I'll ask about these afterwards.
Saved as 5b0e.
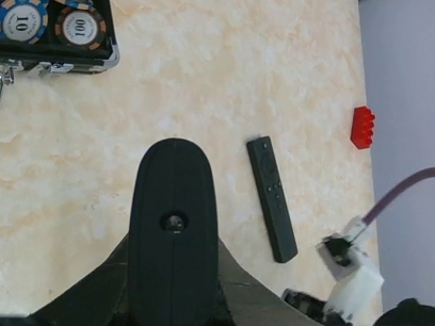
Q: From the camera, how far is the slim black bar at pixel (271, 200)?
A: 55 cm
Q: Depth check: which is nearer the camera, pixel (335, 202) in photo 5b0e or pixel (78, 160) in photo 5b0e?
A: pixel (78, 160) in photo 5b0e
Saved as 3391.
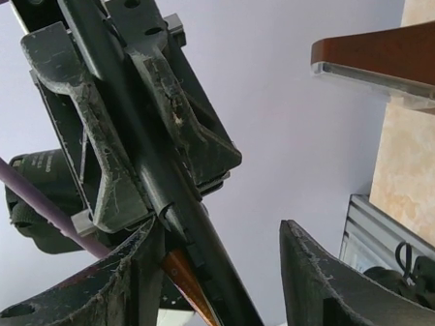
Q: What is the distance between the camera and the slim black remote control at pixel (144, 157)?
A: 13 cm
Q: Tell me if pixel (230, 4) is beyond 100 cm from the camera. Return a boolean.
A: false
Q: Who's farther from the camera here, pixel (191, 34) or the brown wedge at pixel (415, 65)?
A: pixel (191, 34)
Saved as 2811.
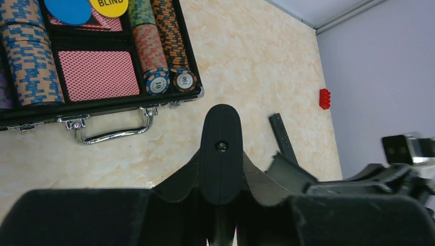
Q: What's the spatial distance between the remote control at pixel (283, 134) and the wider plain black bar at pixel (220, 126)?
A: 49 cm
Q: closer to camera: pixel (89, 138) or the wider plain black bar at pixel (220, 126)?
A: the wider plain black bar at pixel (220, 126)
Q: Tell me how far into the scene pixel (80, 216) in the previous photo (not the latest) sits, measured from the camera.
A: 18 cm
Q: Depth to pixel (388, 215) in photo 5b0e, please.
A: 85 cm
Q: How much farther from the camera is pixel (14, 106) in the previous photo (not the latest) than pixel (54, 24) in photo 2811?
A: 34 cm
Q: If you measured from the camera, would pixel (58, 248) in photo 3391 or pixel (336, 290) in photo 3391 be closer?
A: pixel (336, 290) in photo 3391
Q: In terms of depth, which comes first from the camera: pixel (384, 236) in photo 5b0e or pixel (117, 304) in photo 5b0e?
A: pixel (117, 304) in photo 5b0e
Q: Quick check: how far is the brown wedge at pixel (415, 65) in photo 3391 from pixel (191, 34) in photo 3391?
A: 33 cm
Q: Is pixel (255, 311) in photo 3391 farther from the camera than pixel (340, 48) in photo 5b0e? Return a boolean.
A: false
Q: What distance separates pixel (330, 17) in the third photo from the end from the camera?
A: 77 cm
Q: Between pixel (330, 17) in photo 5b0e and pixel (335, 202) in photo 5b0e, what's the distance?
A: 30 cm
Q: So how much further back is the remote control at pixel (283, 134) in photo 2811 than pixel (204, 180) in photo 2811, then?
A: 47 cm
